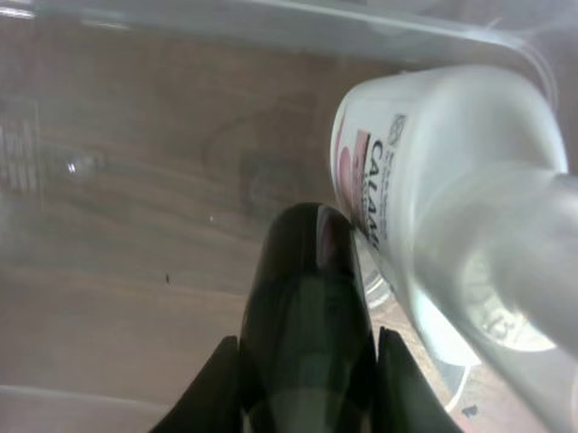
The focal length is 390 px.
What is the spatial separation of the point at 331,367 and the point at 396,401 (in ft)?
0.052

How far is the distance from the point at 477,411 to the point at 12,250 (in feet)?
0.830

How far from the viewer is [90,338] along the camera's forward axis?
0.658 feet

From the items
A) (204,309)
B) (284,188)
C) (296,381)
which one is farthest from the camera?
(204,309)

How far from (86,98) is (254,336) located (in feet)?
0.440

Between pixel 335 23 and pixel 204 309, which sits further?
pixel 204 309

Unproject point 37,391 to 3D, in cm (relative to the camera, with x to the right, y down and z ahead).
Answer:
(-13.8, 9.6, 21.2)

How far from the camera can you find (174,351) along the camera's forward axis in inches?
7.97

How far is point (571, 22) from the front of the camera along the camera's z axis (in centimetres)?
15.2

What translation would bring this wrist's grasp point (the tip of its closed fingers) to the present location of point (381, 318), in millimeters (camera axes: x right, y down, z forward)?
(46, 15, 97)

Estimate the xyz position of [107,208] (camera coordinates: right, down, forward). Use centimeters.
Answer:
(-8.3, -0.4, 17.8)

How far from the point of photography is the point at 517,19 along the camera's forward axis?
0.152 meters

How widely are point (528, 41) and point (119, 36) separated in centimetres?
16.3

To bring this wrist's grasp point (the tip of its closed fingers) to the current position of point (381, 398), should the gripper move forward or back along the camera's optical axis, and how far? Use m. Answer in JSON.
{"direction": "back", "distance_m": 0.031}

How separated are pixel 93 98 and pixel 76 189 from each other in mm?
42

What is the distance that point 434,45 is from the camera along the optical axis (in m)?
0.155

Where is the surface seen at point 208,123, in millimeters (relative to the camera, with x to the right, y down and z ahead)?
(-34, -40, 165)

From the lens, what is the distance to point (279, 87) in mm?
161

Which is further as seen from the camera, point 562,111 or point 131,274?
point 131,274

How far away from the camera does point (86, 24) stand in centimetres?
15.4

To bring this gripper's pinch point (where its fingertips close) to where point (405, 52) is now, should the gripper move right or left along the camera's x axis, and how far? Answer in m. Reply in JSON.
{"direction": "right", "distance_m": 0.047}

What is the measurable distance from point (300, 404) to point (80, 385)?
0.191 metres

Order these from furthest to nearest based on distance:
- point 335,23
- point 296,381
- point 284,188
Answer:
point 284,188 → point 335,23 → point 296,381

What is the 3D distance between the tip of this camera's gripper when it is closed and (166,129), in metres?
0.114

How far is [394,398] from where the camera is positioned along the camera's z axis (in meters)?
0.062

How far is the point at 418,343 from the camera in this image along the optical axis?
0.643ft

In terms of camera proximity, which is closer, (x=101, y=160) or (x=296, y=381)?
(x=296, y=381)
